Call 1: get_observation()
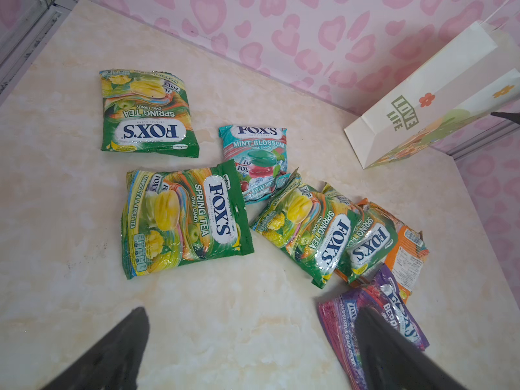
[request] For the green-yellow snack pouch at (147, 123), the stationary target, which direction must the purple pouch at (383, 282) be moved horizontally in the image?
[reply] left
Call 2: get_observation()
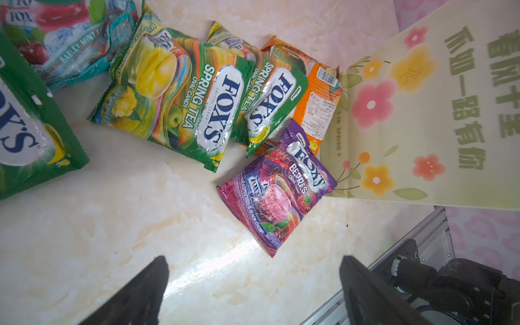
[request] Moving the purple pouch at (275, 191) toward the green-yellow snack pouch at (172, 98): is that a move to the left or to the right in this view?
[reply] left
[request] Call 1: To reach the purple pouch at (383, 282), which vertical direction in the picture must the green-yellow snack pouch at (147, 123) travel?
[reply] down
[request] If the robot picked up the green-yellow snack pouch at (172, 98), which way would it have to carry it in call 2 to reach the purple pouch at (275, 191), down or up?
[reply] down
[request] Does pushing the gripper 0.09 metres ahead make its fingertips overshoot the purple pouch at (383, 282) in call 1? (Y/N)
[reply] N
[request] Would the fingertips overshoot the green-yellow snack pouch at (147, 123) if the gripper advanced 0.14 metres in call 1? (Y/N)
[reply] N
